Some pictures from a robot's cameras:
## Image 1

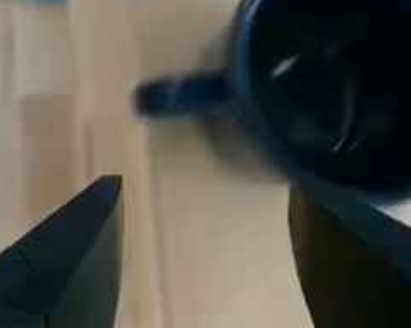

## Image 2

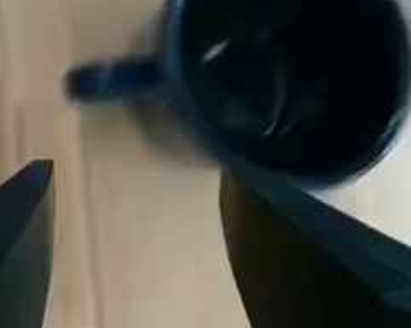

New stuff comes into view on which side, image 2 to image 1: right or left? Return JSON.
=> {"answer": "left"}
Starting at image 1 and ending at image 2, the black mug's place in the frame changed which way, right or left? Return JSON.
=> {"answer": "left"}
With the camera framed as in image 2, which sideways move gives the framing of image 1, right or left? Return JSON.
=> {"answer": "left"}
